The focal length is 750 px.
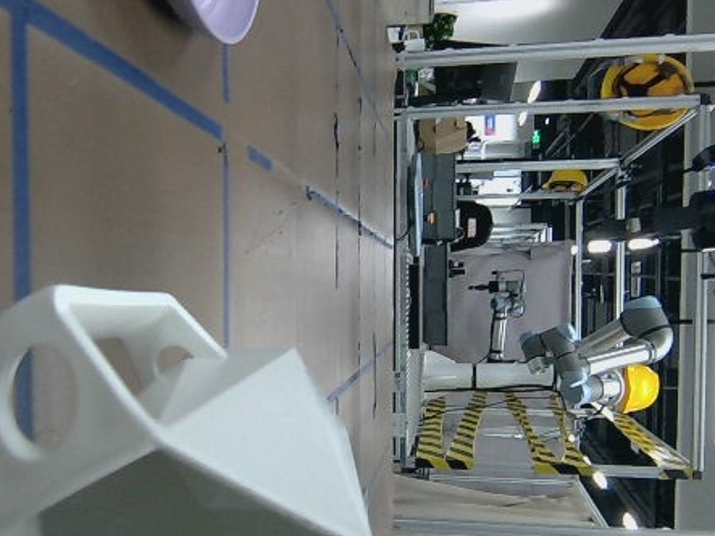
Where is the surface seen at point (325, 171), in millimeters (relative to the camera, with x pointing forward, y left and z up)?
(894, 39, 114)

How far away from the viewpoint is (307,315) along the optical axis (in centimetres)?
77.6

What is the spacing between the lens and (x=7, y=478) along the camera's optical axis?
0.152 m

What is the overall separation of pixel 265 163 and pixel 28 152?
1.143ft

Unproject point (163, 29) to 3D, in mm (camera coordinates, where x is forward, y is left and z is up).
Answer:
(391, 101, 124)

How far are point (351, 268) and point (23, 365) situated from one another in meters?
0.860

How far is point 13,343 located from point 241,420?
57mm

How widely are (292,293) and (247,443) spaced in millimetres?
544

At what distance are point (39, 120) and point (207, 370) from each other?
0.129 metres

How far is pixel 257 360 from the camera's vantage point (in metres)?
0.213

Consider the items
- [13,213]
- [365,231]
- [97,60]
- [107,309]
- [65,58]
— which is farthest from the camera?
[365,231]

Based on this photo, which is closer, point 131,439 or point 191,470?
point 131,439

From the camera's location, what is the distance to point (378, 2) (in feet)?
4.999

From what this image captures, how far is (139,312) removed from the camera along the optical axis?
0.217 m

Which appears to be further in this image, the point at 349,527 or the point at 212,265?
the point at 212,265

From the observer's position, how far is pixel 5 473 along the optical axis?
15.2 centimetres

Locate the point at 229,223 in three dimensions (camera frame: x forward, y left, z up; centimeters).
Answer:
(50.6, 8.7, 3.0)

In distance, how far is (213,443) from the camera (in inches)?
5.99

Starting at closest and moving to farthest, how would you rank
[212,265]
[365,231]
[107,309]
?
1. [107,309]
2. [212,265]
3. [365,231]

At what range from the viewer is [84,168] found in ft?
0.992

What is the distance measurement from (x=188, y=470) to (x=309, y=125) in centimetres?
62.4

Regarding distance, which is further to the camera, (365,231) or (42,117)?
(365,231)

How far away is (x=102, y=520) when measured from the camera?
0.185 meters
